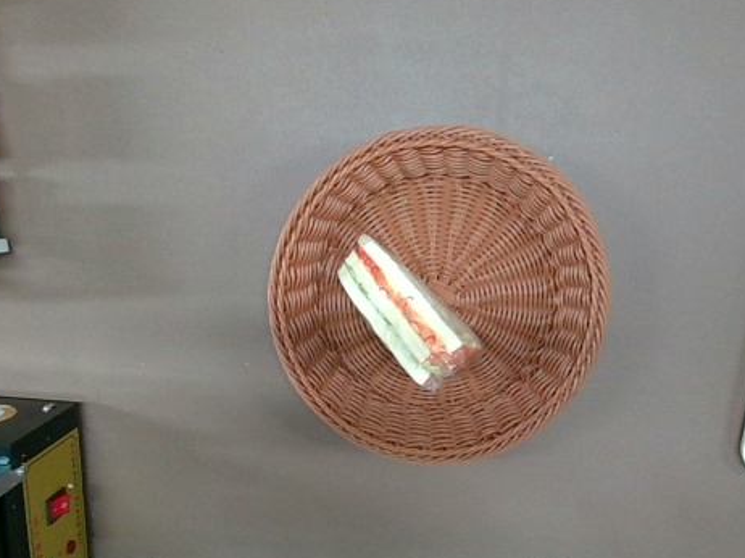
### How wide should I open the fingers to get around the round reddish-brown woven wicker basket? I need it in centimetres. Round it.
29 centimetres

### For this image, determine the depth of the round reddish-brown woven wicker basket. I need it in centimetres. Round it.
56 centimetres

